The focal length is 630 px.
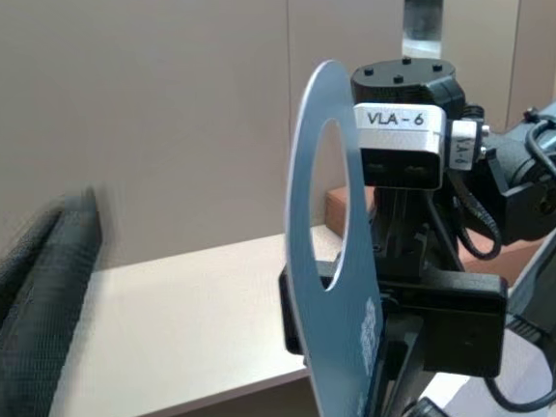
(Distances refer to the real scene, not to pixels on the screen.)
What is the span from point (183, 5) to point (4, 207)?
18.78 inches

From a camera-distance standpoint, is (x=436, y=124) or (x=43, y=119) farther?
(x=43, y=119)

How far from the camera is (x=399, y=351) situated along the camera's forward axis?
0.883 feet

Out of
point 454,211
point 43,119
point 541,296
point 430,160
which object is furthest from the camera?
point 43,119

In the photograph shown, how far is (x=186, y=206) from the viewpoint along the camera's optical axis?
1.24m

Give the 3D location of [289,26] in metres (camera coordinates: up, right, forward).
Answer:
(0.339, 0.022, 1.176)

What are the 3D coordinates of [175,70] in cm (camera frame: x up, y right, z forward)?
(24.7, -18.4, 113.1)

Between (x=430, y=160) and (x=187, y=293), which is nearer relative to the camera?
(x=430, y=160)

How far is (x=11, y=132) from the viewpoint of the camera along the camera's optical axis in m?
1.07

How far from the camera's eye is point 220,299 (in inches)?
45.09

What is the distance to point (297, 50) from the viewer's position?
1200 mm

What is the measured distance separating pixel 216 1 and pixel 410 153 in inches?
37.00

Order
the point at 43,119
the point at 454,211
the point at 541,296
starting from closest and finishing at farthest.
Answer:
the point at 454,211 < the point at 541,296 < the point at 43,119

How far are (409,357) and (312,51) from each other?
3.299 feet

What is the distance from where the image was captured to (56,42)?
104.5 cm

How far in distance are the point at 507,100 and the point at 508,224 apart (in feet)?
4.06

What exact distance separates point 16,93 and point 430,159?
3.154ft

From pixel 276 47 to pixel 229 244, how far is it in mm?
412

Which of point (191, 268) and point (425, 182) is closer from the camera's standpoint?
point (425, 182)

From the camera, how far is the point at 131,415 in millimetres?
876

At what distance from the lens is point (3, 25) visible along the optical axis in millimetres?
1007

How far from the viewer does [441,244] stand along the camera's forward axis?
1.010ft

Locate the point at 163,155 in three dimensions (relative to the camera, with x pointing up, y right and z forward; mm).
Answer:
(99, -214, 1183)
